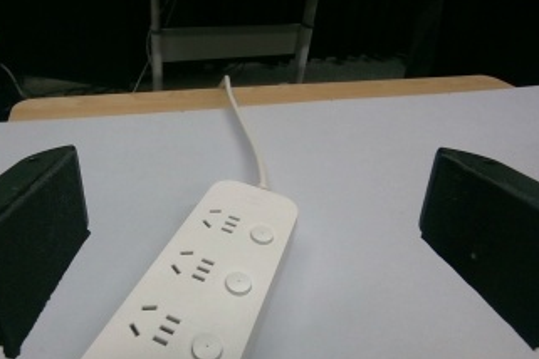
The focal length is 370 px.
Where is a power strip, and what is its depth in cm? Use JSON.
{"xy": [175, 334], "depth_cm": 18.0}
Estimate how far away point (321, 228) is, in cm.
29.7
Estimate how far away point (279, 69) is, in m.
2.479
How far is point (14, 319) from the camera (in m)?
0.067
